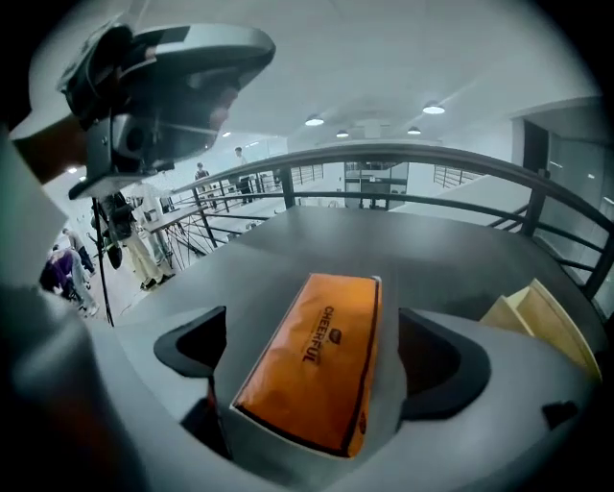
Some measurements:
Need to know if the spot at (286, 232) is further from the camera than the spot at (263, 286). Yes.
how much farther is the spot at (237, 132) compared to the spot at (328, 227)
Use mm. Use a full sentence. Subtracting the depth of the spot at (328, 227) from that of the spot at (237, 132) gives 2869 millimetres.
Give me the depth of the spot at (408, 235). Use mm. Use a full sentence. The depth of the spot at (408, 235) is 394 millimetres.
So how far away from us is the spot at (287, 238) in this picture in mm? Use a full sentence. From the lens, the spot at (287, 238) is about 464 millimetres away.
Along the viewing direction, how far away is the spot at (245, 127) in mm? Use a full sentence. Looking through the camera, the spot at (245, 127) is about 3465 millimetres away.
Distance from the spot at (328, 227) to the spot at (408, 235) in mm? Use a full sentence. A string stretched from the spot at (408, 235) to the spot at (328, 227) would measure 262 millimetres.
